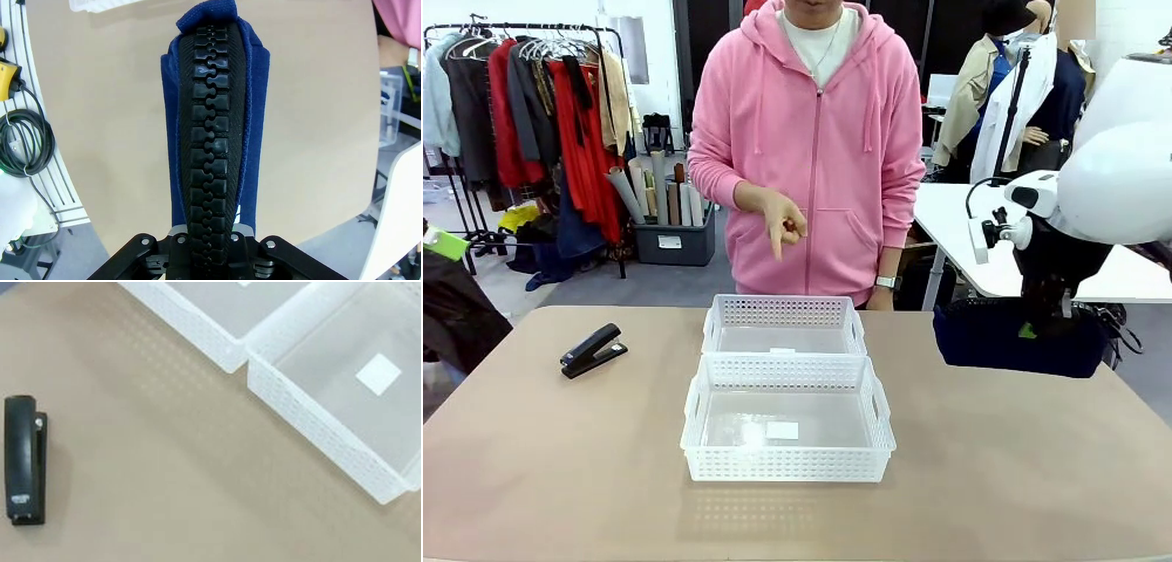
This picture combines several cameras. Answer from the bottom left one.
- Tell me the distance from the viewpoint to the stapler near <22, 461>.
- 470mm
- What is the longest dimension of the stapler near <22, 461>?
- 119mm
